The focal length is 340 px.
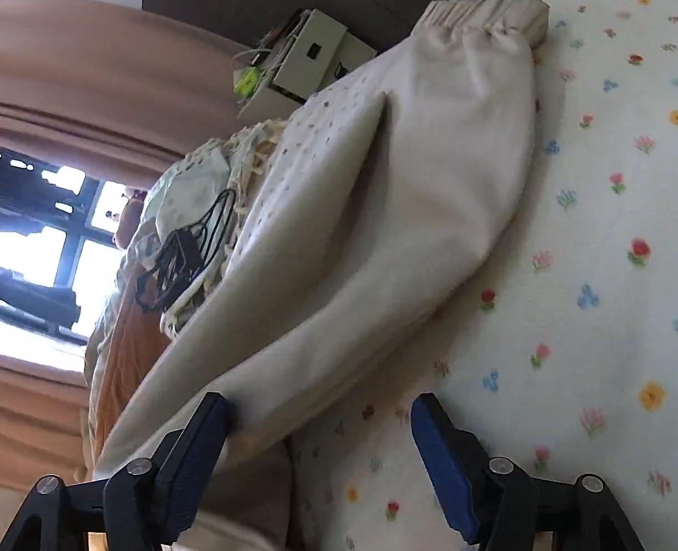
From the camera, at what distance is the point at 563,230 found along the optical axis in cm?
9.5

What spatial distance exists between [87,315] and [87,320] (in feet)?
0.093

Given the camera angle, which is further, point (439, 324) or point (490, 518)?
point (439, 324)

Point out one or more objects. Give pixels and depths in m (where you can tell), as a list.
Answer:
- flowered sheet [629, 324]: 0.070 m
- white box [307, 58]

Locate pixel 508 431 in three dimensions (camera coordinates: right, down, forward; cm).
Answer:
(5.1, 4.5, 8.9)

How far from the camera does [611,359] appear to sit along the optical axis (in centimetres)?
7.2

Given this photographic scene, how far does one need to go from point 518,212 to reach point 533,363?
0.169ft

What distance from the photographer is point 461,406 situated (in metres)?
0.105

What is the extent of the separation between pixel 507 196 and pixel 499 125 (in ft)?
0.097

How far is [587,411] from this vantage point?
0.073 metres

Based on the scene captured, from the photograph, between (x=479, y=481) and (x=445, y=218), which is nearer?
(x=479, y=481)

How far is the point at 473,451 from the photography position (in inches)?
2.99

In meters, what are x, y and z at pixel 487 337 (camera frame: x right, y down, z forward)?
(0.048, 0.019, 0.107)

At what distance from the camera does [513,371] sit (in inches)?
3.76

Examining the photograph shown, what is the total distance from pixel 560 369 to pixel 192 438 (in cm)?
10.3

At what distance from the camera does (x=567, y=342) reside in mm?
85

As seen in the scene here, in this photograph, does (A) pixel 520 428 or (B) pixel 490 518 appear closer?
(B) pixel 490 518

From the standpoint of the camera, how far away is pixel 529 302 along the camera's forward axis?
0.099m
